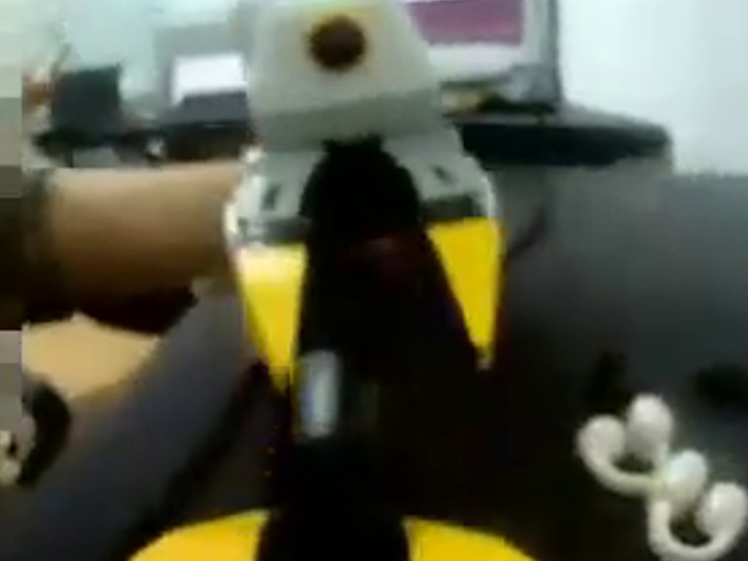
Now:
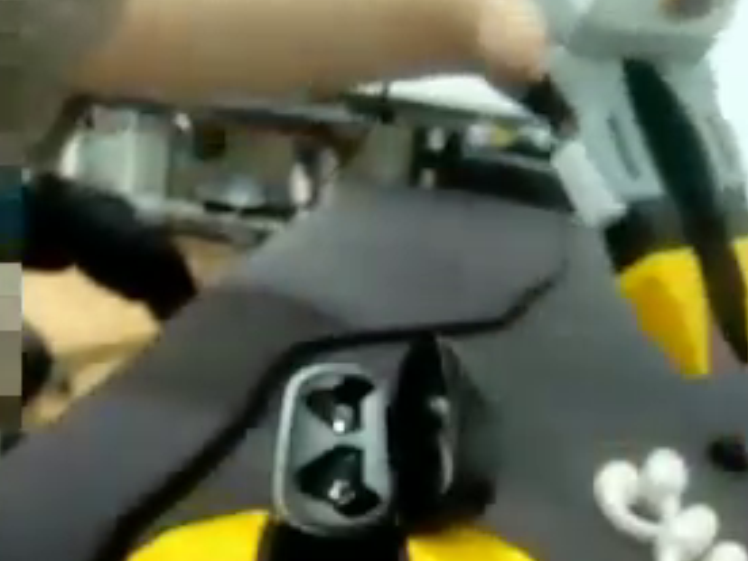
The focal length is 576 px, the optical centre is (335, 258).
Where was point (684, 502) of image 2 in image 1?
[672, 450]
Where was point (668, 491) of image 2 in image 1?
[655, 441]
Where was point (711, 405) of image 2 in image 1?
[701, 336]
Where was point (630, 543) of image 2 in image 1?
[619, 498]
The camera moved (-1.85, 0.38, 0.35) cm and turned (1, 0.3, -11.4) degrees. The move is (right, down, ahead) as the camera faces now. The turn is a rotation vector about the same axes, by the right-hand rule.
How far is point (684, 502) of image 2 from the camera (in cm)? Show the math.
Same point in image 1: (672, 450)
Lens distortion: too large to triangulate
Depth by eye ≈ 14.4 cm
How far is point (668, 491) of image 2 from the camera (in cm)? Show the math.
Same point in image 1: (655, 441)
Lens distortion: too large to triangulate
Depth by eye ≈ 13.3 cm
